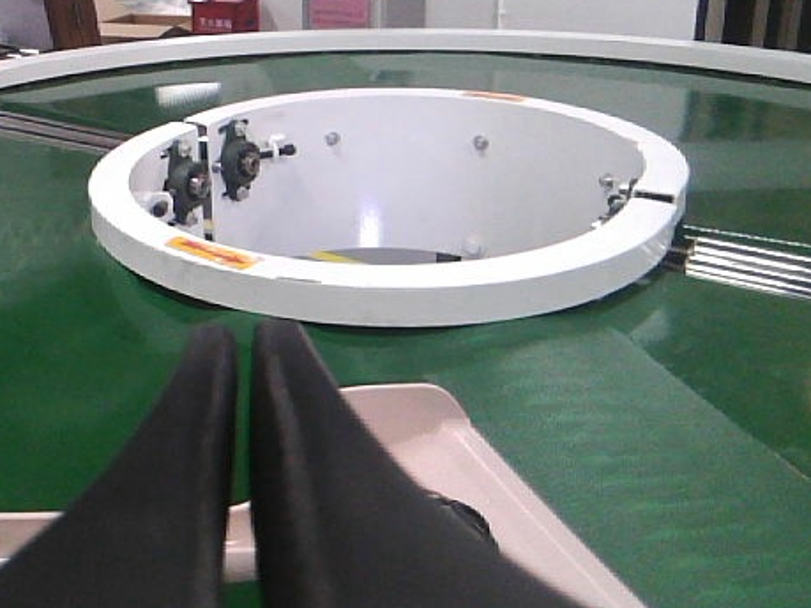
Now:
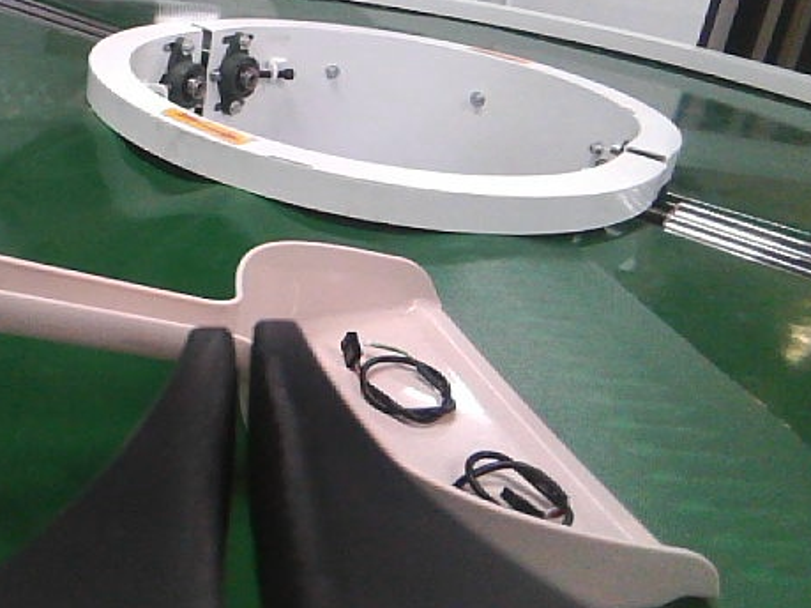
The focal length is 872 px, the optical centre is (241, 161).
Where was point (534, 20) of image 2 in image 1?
[527, 40]
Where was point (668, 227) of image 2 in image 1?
[690, 268]
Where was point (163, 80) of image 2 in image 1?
[166, 186]
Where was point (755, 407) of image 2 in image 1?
[801, 484]
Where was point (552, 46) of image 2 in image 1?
[548, 64]
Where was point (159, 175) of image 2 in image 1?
[172, 306]
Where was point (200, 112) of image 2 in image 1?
[208, 213]
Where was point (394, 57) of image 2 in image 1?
[391, 114]
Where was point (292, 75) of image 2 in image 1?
[293, 150]
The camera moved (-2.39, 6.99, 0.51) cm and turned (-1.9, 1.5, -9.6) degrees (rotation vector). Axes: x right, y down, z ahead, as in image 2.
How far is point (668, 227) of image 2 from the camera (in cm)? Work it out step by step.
In image 1: (690, 268)
Lens distortion: small
With the camera's turn undone = (690, 268) rotated by (1.9, -1.5, 9.6) degrees = (638, 308)
Disparity in y = 308 - 227 = 81 px
Pixels from centre = 308 - 161 = 147 px
Depth = (focal length * move down - pixels from centre * move ahead) / disparity = (872 * 6.99 - 147 * 0.51) / 81 = (6095.28 - 74.97) / 81 = 6020.31 / 81 = 74.3 cm
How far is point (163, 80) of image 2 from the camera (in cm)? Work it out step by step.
In image 1: (166, 186)
Lens distortion: small
With the camera's turn undone = (166, 186) rotated by (1.9, -1.5, 9.6) degrees = (142, 142)
Disparity in y = 142 - 80 = 62 px
Pixels from centre = 142 - 161 = -19 px
Depth = (focal length * move down - pixels from centre * move ahead) / disparity = (872 * 6.99 - (-19) * 0.51) / 62 = (6095.28 - (-9.69)) / 62 = 6104.97 / 62 = 98.5 cm
